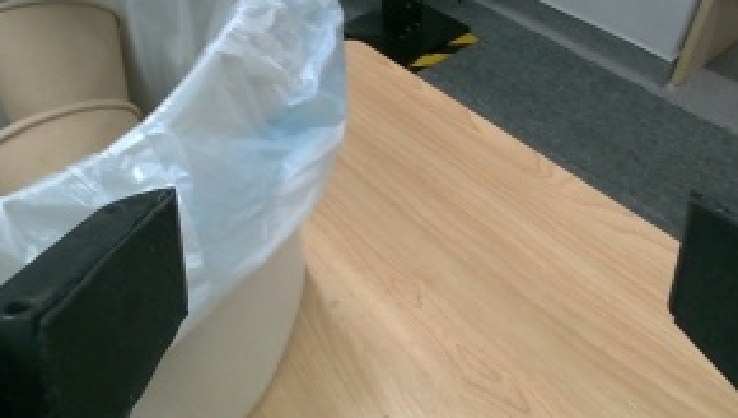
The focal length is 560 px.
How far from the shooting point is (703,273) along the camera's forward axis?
0.085 metres

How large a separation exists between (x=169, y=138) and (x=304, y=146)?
0.083 metres

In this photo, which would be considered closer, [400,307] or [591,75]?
[400,307]

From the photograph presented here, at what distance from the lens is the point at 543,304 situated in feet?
1.306

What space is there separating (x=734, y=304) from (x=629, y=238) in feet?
1.253

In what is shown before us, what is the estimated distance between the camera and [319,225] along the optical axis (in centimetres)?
45.8

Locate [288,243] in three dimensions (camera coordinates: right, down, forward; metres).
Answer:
(-0.052, 0.022, 0.361)

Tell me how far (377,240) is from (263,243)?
9.19 inches

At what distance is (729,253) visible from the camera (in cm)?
8.0

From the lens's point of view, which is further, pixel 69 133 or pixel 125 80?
pixel 125 80

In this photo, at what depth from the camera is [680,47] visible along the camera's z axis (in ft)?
4.600

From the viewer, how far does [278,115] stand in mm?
239

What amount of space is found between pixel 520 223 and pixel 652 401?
6.16 inches

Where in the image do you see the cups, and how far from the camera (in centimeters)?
(49,49), 27.6 centimeters

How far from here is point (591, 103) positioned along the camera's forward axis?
144.0 cm

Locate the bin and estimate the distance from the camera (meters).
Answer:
(222, 355), 0.303 meters

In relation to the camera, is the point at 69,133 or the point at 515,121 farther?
the point at 515,121

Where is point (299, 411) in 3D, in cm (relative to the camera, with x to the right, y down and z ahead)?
(-4.4, 12.8, 35.9)

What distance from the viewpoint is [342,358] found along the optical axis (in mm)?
381
